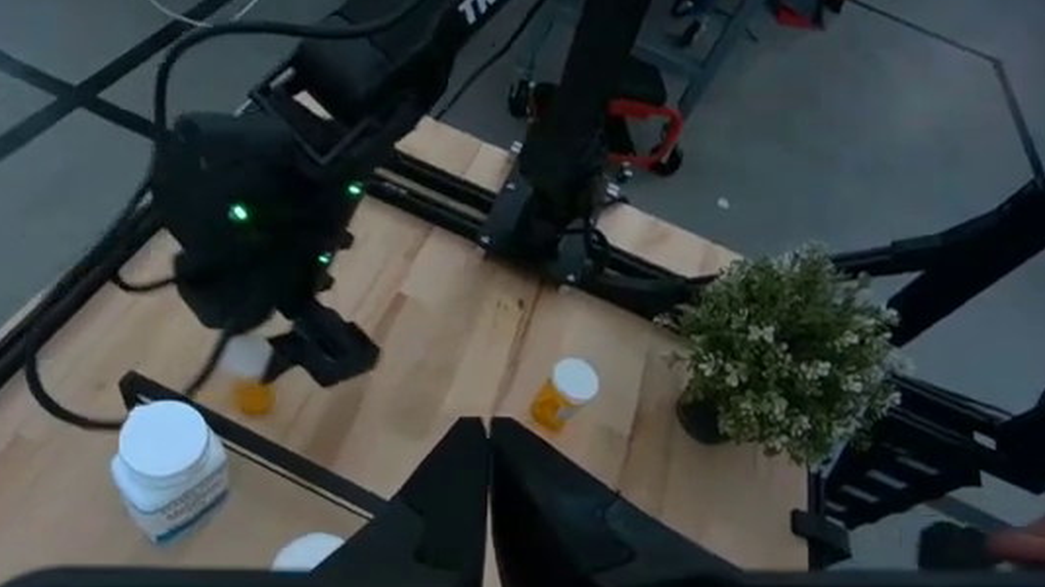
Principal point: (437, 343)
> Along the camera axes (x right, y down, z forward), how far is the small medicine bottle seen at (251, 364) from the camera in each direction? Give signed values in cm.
[-14.7, 1.8, 50.3]
